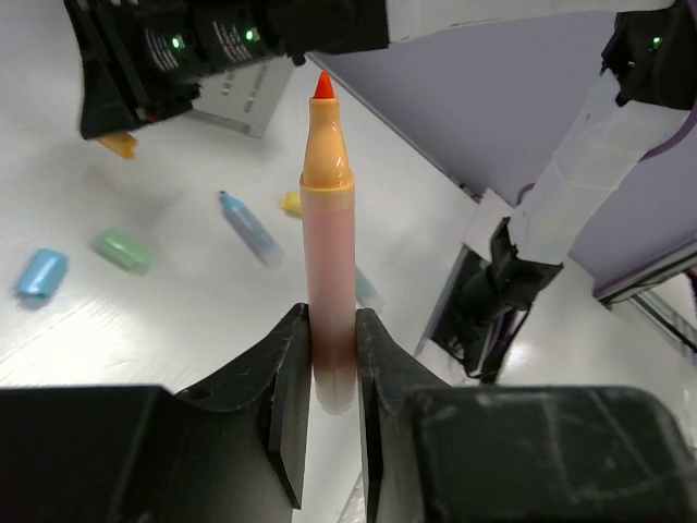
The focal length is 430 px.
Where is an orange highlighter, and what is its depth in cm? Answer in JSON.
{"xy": [328, 198], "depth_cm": 10.5}
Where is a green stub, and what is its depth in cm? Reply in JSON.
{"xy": [114, 245], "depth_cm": 37.1}
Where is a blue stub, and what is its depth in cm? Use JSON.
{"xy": [39, 280], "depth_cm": 32.7}
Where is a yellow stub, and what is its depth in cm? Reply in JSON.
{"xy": [291, 206], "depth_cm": 50.9}
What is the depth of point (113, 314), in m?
0.35
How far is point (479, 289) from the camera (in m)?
0.55
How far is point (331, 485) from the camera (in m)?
0.36
